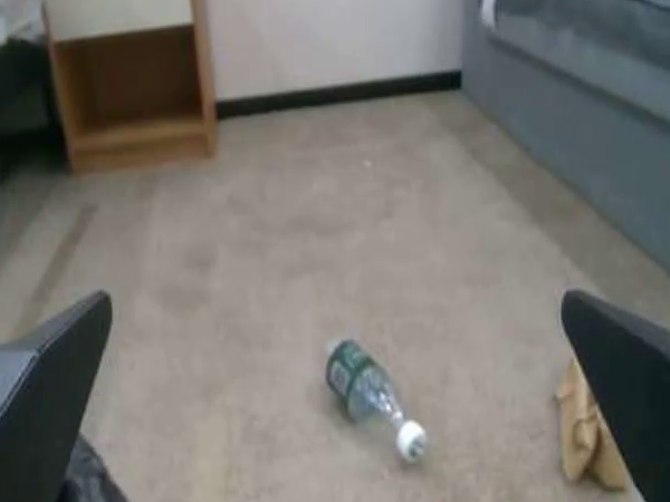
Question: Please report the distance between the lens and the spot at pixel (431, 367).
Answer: 30.7 in

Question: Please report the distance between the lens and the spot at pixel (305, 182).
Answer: 53.4 in

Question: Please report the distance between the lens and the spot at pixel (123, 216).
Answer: 49.4 in

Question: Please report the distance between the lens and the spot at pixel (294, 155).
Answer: 59.5 in

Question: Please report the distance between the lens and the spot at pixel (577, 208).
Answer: 45.6 in

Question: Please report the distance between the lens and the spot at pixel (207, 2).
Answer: 67.7 in

